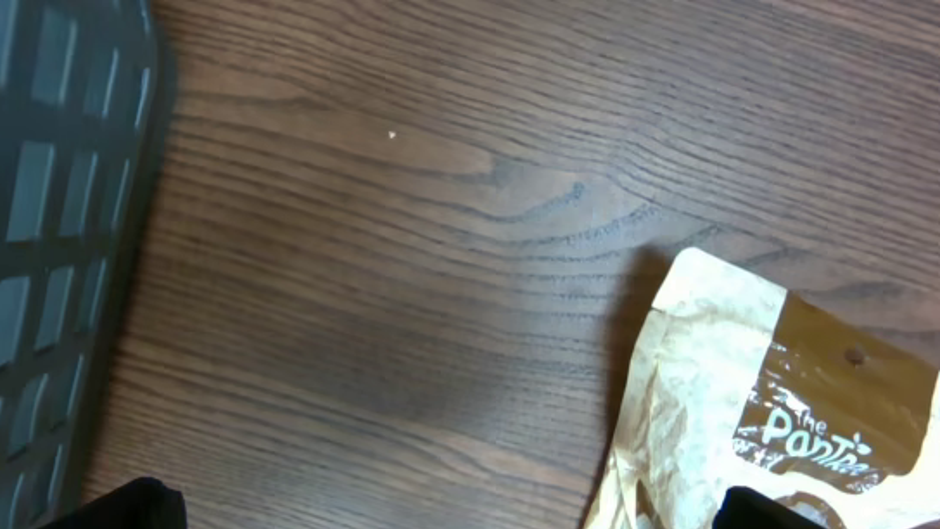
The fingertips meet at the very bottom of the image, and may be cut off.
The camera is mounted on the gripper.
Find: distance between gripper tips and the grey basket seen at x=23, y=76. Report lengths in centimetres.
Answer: 13.7 centimetres, roughly.
